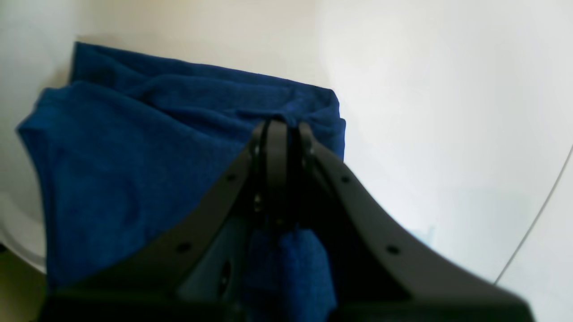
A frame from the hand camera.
Prompt: How far away from the viewer does the surface at (x=5, y=151) sit (mm)?
Response: 208 millimeters

Prompt: distance from camera to the surface at (x=554, y=225) (mm)?
Response: 149 millimeters

Prompt: Compute the depth of the surface at (x=467, y=134) in camera coordinates. Give it in mm.
Response: 144 millimeters

Prompt: Which has the lower depth value, the surface at (x=449, y=245) or the surface at (x=547, y=96)?
Response: the surface at (x=547, y=96)

Prompt: Report the depth value at the surface at (x=522, y=158). Give it in mm.
Response: 143 millimeters

Prompt: distance from the surface at (x=554, y=225) to the surface at (x=467, y=134) (mm)?
Response: 81 millimeters

Prompt: Depth to the surface at (x=450, y=293), please. Give it in mm.
Response: 46 millimeters

Prompt: Estimate the true distance between the surface at (x=547, y=96) and the surface at (x=449, y=245). Give it in mm.
Response: 103 millimeters

